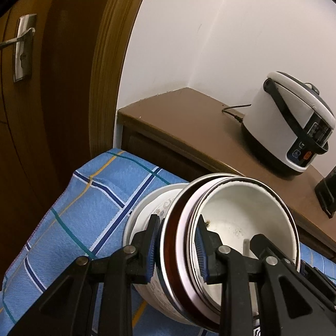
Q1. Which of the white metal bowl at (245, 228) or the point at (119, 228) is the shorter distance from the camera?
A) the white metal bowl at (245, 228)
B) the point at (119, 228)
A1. A

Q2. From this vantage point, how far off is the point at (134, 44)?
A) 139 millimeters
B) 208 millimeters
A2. B

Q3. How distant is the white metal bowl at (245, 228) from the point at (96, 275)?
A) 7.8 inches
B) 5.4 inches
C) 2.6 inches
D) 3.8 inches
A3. B

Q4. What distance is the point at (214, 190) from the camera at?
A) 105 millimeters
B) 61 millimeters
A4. A

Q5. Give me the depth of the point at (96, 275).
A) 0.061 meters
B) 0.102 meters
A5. A

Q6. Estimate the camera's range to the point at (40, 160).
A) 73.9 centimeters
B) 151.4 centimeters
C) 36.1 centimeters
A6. C

